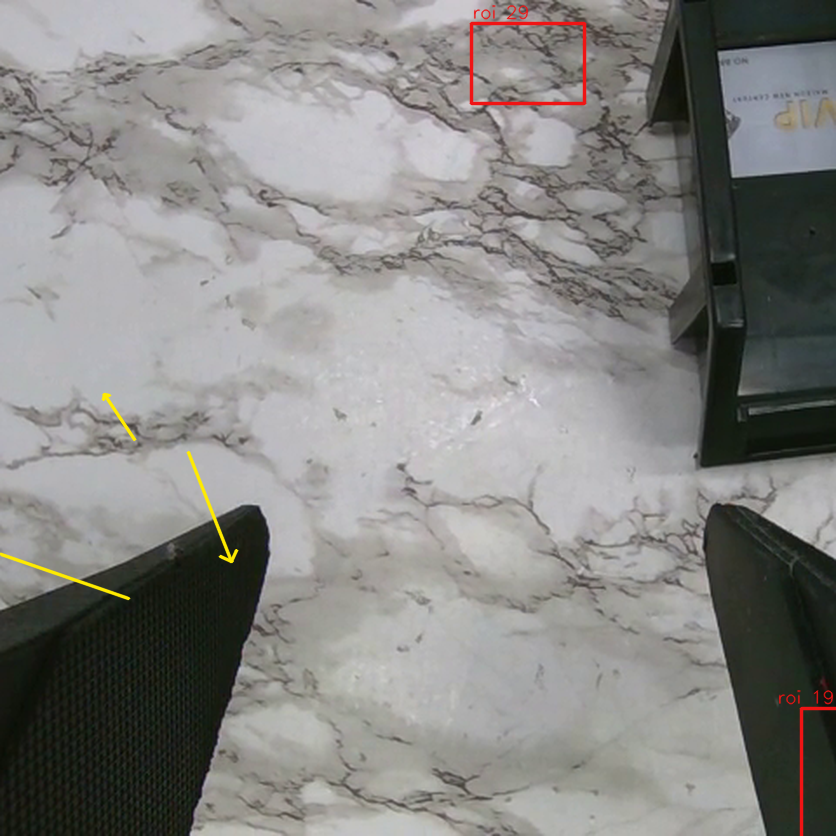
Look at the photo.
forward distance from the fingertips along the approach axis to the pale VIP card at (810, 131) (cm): 20.2
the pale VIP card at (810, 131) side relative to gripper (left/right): right
